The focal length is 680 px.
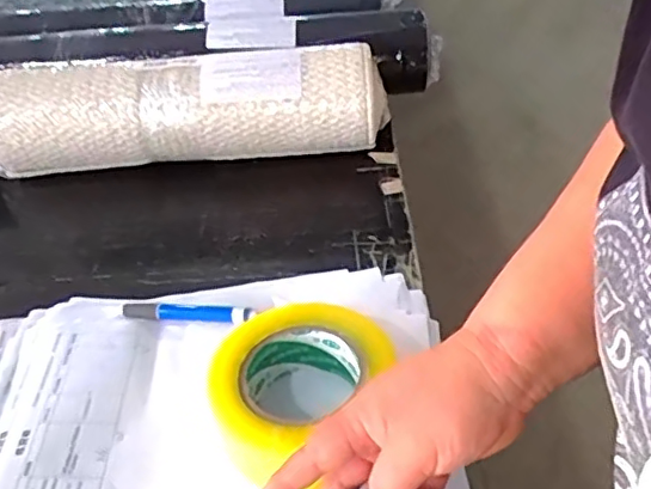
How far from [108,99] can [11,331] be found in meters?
0.247

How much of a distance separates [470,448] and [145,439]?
0.240m

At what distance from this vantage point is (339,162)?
721mm

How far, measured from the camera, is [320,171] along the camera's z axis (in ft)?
2.335

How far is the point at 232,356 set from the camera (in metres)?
0.462

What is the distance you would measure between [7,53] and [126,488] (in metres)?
0.570

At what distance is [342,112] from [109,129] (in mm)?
234

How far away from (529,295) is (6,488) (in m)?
0.347

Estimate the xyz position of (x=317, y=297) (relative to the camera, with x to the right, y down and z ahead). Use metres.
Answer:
(-0.007, 0.044, 0.567)

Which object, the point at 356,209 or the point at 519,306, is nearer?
the point at 519,306

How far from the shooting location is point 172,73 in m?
0.684

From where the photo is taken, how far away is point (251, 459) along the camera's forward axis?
42.2cm

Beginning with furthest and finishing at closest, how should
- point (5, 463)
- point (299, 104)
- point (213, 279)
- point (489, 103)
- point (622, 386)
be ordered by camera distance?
point (489, 103)
point (299, 104)
point (213, 279)
point (5, 463)
point (622, 386)

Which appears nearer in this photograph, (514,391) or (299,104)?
(514,391)

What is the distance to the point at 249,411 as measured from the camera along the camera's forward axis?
0.437 metres

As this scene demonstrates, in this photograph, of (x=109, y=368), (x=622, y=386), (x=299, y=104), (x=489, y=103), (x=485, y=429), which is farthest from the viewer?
(x=489, y=103)

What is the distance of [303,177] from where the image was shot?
27.91 inches

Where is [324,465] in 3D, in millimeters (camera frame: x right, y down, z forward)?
(-1, 119, 368)

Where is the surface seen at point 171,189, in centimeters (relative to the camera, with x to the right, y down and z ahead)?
(-16.0, -5.7, 71.2)

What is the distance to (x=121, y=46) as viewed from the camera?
2.538 feet

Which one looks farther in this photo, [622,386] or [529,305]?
[529,305]

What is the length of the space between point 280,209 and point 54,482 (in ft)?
1.047

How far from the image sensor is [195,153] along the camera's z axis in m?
0.718
